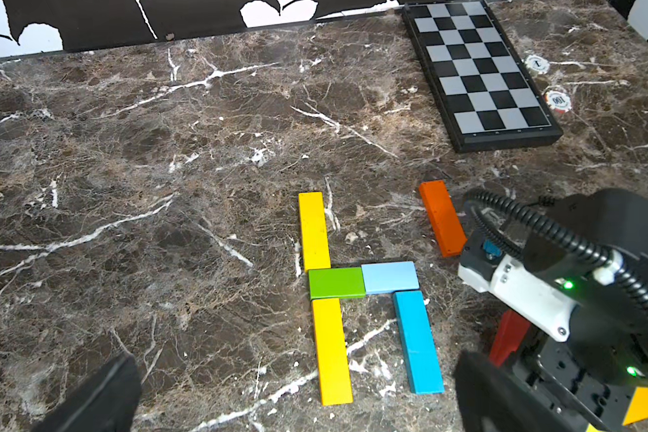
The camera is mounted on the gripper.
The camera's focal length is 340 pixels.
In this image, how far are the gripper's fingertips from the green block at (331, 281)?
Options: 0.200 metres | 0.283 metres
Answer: 0.283 metres
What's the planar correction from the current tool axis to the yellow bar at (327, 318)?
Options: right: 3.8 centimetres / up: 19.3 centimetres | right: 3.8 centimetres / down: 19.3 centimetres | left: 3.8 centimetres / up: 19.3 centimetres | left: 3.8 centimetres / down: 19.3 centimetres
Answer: right: 3.8 centimetres / down: 19.3 centimetres
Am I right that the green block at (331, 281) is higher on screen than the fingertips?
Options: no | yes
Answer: yes
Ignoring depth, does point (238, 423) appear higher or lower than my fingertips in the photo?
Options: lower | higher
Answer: lower
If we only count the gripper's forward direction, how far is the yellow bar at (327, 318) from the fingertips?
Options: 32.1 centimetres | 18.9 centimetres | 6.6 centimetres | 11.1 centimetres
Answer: 18.9 centimetres
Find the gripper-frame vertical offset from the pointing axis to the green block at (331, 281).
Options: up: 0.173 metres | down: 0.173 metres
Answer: down: 0.173 metres
